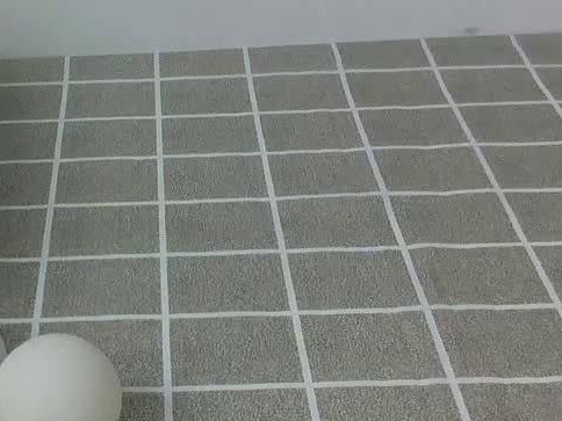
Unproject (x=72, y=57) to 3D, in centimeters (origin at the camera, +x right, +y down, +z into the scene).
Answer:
(-11.3, -8.4, 56.7)

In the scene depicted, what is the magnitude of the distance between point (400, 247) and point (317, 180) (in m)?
0.06

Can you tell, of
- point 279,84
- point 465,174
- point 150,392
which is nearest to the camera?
point 150,392

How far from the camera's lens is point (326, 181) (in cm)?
46.9

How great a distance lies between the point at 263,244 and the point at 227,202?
35mm

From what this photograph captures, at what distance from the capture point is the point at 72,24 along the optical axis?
562 mm

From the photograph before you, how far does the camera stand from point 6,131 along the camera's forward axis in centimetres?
49.9

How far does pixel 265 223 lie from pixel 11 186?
0.12m

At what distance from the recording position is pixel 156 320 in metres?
0.38

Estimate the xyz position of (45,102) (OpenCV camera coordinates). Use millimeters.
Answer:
(-118, -55, 525)

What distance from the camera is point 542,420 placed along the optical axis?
0.35m

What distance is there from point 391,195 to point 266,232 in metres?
0.06

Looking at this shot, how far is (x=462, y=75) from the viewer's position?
0.56 meters

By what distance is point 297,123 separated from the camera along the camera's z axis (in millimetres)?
513

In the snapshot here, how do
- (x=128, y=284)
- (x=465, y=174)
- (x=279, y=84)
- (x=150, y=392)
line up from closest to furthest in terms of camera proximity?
1. (x=150, y=392)
2. (x=128, y=284)
3. (x=465, y=174)
4. (x=279, y=84)

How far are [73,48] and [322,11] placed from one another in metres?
0.14

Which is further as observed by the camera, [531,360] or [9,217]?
[9,217]

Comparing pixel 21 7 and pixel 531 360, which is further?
pixel 21 7

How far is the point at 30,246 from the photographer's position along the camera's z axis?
41.9 centimetres

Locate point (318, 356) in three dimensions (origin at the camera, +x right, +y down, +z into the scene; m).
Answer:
(0.013, 0.051, 0.371)

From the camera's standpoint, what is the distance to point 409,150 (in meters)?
0.49

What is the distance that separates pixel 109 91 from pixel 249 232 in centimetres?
14.6
